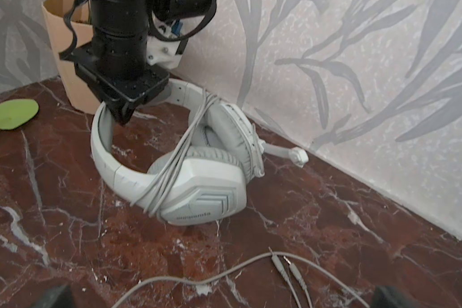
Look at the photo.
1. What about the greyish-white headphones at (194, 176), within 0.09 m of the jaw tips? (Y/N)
N.
